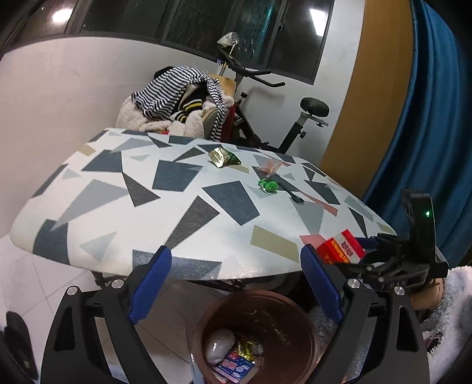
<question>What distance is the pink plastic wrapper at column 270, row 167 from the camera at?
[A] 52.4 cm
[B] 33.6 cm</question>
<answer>A</answer>
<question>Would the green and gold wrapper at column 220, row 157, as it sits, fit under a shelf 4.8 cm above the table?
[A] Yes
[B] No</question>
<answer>A</answer>
